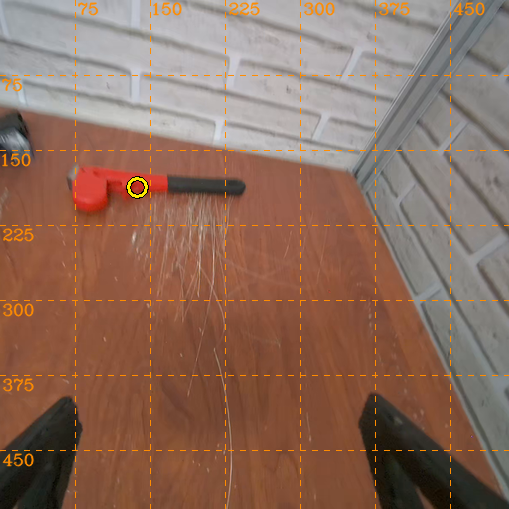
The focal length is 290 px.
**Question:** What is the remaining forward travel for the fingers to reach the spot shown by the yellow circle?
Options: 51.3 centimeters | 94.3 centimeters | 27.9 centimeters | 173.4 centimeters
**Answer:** 27.9 centimeters

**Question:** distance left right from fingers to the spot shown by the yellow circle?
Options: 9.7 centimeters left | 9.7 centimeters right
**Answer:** 9.7 centimeters left

